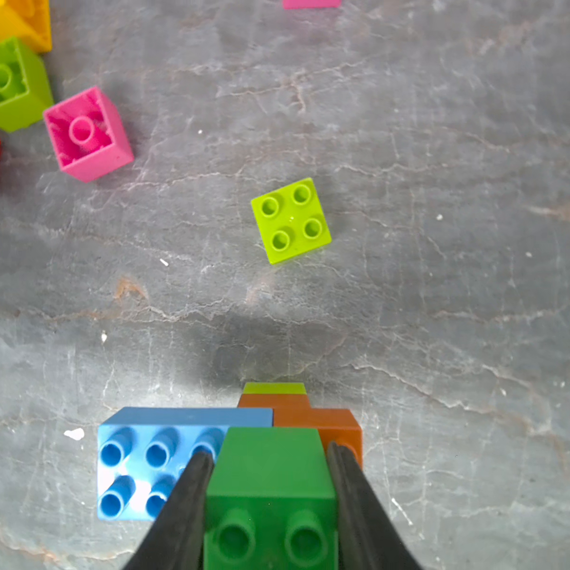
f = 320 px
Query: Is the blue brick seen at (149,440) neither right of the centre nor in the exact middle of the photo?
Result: yes
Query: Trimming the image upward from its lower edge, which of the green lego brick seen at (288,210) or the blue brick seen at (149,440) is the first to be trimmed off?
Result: the blue brick
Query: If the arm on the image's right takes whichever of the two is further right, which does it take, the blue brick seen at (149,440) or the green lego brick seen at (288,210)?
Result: the green lego brick
